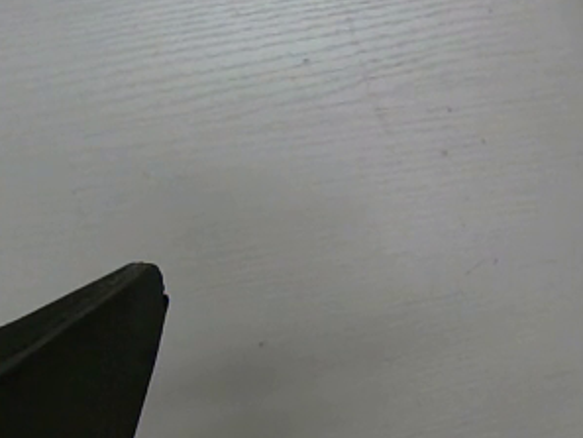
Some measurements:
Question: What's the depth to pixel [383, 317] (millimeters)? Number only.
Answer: 346

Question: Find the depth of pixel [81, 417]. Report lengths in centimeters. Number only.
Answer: 12.0

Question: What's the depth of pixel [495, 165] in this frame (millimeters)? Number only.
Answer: 345

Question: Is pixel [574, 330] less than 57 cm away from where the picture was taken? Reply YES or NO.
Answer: YES.

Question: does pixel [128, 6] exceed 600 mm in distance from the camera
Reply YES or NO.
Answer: NO.

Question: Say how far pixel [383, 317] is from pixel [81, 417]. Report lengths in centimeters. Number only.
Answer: 23.7

